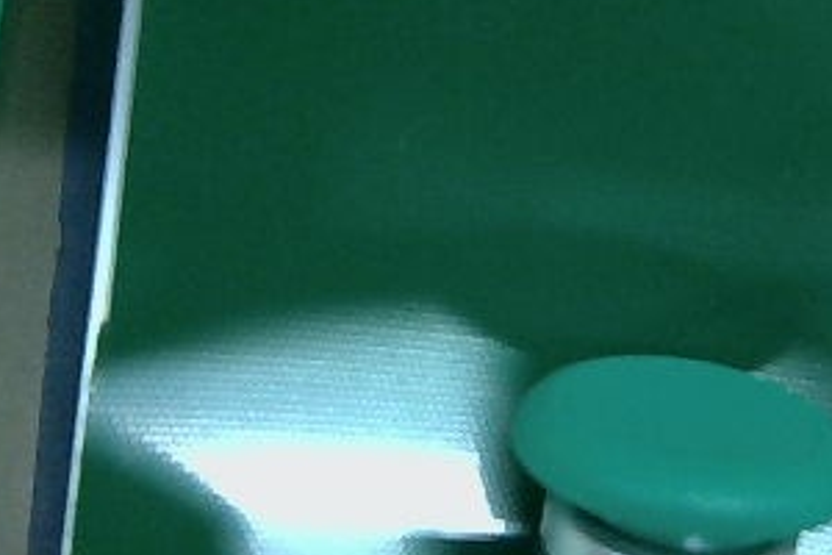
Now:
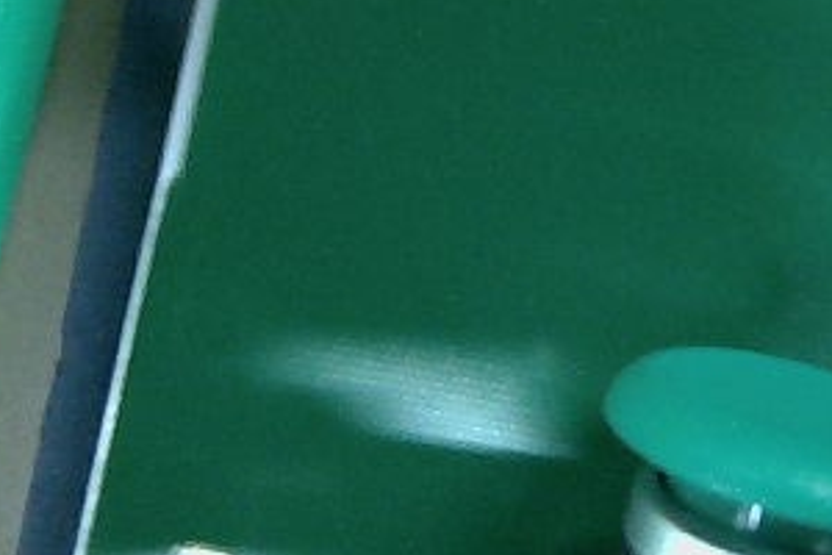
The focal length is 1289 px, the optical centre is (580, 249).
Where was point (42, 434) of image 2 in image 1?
[49, 325]
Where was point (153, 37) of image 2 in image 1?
out of view
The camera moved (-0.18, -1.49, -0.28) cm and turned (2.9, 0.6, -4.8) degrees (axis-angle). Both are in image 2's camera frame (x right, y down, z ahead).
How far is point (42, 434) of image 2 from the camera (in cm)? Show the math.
Same point in image 1: (49, 325)
Lens distortion: small
With the camera's turn undone = (49, 325) rotated by (-2.9, -0.6, 4.8) degrees = (24, 345)
Parallax in y = 345 - 434 = -89 px
Pixels from centre = 345 - 249 = 96 px
Depth = (focal length · move down - pixels from centre · move ahead) / parallax = (1289 · (-1.49) - 96 · (-0.28)) / (-89) = (-1920.61 - (-26.88)) / (-89) = -1893.73 / (-89) = 21.3 cm
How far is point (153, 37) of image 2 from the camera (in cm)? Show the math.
Same point in image 1: out of view, so can't triangulate
Estimated depth ≈ 20.4 cm
